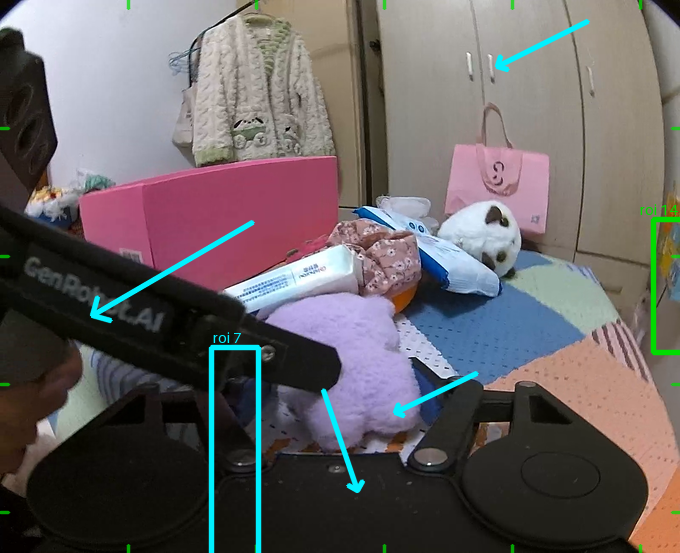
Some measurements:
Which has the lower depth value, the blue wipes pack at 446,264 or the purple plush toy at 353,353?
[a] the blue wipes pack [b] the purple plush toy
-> b
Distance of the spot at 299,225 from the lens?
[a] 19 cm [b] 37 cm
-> b
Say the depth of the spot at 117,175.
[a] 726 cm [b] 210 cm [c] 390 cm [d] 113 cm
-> d
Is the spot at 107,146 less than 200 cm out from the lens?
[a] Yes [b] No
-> a
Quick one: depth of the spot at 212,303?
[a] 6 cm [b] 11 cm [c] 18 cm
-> a
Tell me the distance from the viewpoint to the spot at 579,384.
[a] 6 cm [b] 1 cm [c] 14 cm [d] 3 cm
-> c
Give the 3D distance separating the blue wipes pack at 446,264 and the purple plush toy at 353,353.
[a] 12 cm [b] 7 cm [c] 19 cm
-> a
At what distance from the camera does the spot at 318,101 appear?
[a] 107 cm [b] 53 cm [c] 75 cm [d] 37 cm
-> a
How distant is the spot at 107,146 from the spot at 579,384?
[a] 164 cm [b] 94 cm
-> a
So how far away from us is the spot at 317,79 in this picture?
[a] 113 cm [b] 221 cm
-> a
